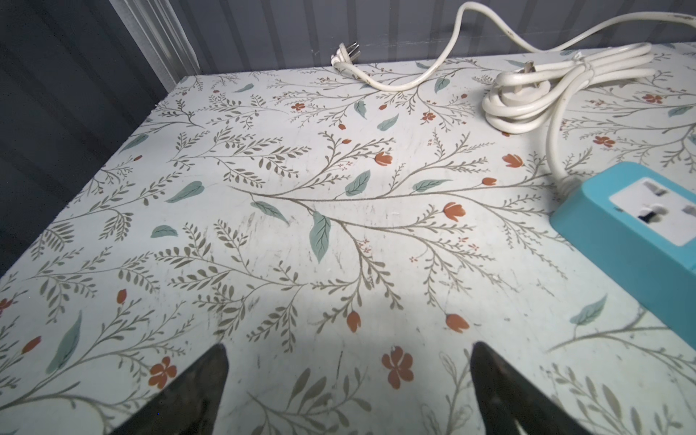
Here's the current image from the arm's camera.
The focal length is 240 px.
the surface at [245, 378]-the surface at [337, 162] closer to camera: the surface at [245, 378]
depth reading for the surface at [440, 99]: 26.3 cm
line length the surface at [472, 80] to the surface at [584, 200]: 19.5 cm
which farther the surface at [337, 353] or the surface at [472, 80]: the surface at [472, 80]
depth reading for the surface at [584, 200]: 14.1 cm
